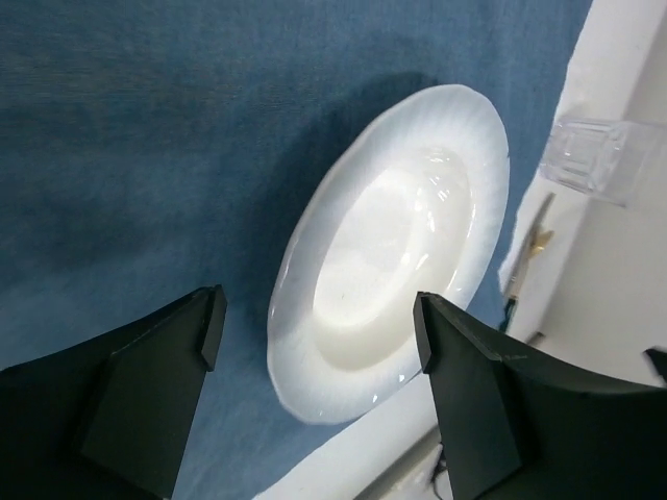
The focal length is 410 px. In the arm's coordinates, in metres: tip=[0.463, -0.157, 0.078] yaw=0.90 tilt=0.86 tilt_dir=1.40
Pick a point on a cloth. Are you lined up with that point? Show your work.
Cloth: at (174, 129)
Going straight down, the gripper lands at: (231, 246)
Offset right in the picture ≈ -0.017 m
Offset up in the picture ≈ 0.055 m
Picture right, in the arm's axes = (cos(yaw), sin(yaw)) = (cos(0.90), sin(0.90)) = (0.622, 0.783)
Picture up, in the arm's axes = (-sin(yaw), cos(yaw)) = (-0.783, 0.622)
Move = offset right * picture right + offset up * picture up = -0.017 * (0.622, 0.783) + 0.055 * (-0.783, 0.622) = (-0.054, 0.021) m
Goal = tip + move = (0.463, -0.157) + (-0.054, 0.021) = (0.409, -0.136) m
Length of the move = sqrt((-0.054)^2 + 0.021^2) = 0.058 m
Lined up (within 0.02 m)? 0.058 >= 0.02, so no
